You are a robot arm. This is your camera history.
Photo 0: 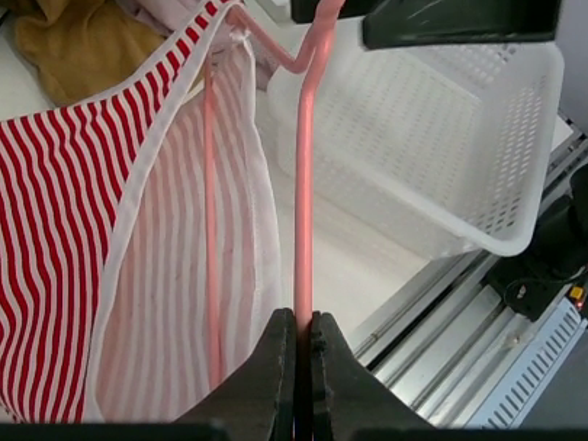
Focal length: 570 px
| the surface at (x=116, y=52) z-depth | 533 mm |
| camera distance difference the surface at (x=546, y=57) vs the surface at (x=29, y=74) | 142 mm |
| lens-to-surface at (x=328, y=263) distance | 531 mm |
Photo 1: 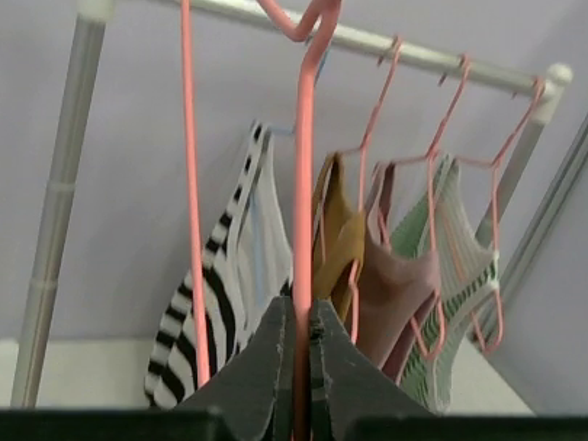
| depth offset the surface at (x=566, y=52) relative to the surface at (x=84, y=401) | 190 mm |
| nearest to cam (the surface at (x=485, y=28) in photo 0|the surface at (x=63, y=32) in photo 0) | The surface at (x=485, y=28) in photo 0 |
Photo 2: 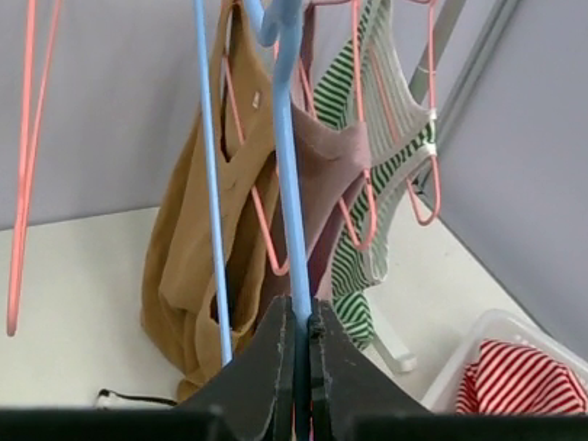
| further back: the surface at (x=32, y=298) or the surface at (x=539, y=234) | The surface at (x=539, y=234) |
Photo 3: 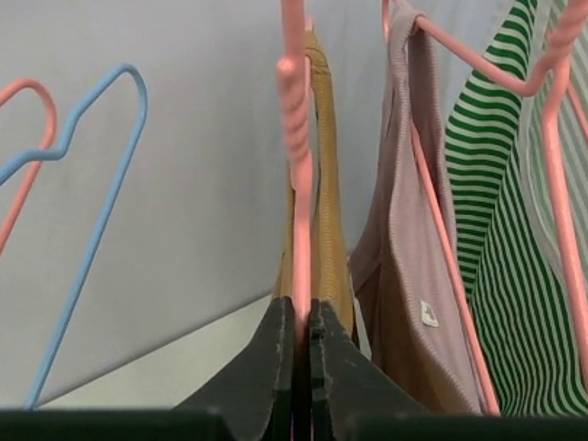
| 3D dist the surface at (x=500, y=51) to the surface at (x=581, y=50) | 80 mm |
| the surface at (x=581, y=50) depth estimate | 306 mm |
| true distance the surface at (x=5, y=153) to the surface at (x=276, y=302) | 268 mm |
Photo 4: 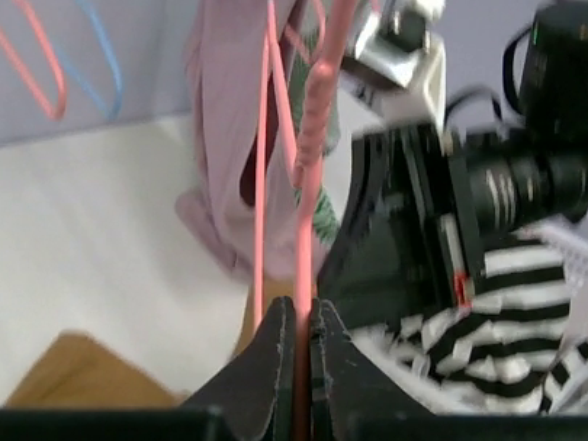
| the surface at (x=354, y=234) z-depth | 297 mm |
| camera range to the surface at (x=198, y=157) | 672 mm |
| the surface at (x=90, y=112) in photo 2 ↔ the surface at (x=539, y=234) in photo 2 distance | 726 mm |
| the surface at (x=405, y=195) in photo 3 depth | 268 mm |
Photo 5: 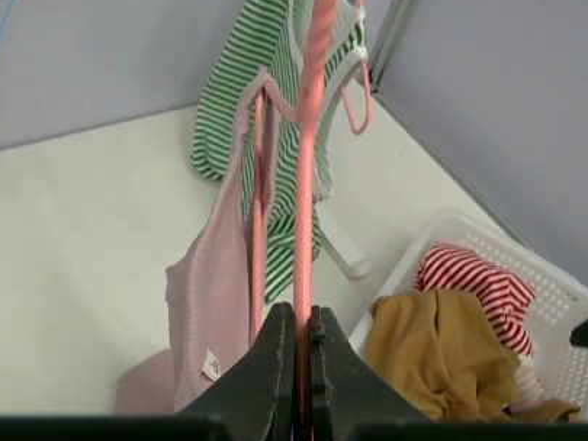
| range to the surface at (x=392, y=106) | 1104 mm |
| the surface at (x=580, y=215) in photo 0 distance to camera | 546 mm |
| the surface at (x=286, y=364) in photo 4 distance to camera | 97 mm |
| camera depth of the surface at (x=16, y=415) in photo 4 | 35 mm |
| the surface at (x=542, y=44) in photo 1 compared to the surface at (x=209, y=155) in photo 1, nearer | The surface at (x=209, y=155) in photo 1 |
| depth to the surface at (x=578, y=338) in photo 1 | 973 mm |
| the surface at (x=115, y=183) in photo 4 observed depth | 745 mm |
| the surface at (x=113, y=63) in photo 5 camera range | 769 mm |
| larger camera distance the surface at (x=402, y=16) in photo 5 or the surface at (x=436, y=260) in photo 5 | The surface at (x=402, y=16) in photo 5 |
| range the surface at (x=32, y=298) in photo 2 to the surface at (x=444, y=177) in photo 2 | 765 mm |
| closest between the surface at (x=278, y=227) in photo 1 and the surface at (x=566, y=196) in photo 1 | The surface at (x=278, y=227) in photo 1 |
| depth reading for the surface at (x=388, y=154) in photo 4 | 283 mm |
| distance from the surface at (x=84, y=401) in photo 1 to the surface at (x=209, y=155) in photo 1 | 345 mm |
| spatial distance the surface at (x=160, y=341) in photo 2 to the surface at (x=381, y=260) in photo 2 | 278 mm |
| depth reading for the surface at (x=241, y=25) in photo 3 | 359 mm |
